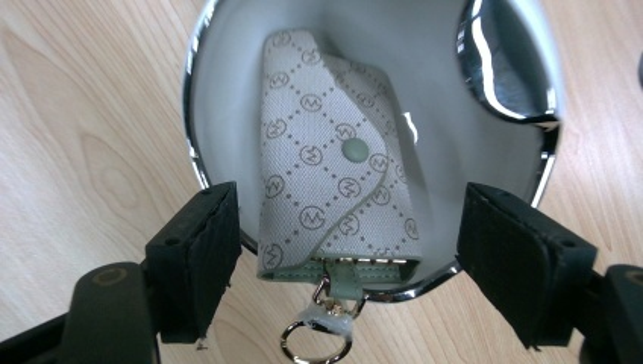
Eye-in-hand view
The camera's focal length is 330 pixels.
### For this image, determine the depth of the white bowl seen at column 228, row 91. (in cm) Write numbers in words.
Thirteen centimetres

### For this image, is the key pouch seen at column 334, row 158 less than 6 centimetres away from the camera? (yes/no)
No

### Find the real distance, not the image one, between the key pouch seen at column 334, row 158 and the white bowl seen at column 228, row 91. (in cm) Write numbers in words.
Five centimetres

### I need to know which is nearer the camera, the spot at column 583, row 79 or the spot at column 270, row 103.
The spot at column 270, row 103

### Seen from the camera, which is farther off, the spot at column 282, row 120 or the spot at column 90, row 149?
The spot at column 90, row 149

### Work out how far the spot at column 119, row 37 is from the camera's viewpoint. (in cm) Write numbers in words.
Seventeen centimetres

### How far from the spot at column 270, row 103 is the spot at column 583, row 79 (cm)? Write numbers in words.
Twenty-four centimetres

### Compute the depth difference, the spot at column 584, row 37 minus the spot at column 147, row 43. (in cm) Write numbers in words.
Six centimetres

